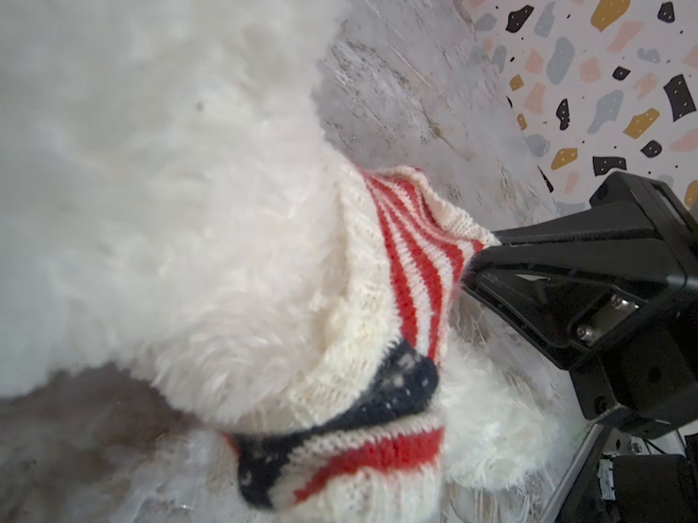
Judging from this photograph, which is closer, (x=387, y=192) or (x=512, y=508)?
(x=387, y=192)

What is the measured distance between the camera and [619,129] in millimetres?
620

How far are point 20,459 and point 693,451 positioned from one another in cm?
44.9

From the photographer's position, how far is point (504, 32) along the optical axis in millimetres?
694

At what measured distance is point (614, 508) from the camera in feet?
1.144

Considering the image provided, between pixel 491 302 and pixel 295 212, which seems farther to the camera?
pixel 491 302

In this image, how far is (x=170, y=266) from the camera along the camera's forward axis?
6.1cm

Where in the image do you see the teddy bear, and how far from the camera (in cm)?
(81, 194), 4.8 cm

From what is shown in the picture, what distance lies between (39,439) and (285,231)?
12.2 cm

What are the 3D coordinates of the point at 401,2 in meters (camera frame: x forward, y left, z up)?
(0.487, -0.060, 0.289)

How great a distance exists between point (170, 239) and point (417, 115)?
38.1 cm

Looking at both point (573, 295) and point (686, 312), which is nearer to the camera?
point (686, 312)

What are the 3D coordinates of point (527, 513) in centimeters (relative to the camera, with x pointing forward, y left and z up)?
(29.2, -13.5, -18.1)

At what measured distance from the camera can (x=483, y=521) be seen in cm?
25.6

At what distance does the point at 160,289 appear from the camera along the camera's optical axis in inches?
2.43

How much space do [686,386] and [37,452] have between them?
236 millimetres

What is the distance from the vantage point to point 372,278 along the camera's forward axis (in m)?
0.094

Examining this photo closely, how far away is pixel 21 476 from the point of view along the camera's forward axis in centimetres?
11.5
